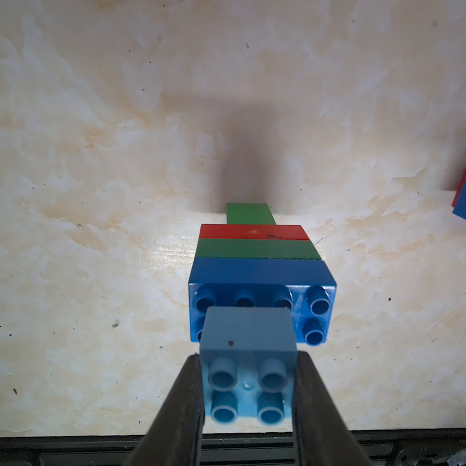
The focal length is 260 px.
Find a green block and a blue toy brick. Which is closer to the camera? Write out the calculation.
Green block: at (210, 248), depth ≈ 13.5 cm
Blue toy brick: at (292, 284), depth ≈ 11.2 cm
Depths: 11.2 < 13.5
Closer to the camera: blue toy brick
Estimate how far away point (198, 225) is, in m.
0.20
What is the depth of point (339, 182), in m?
0.20
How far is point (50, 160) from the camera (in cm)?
17.8
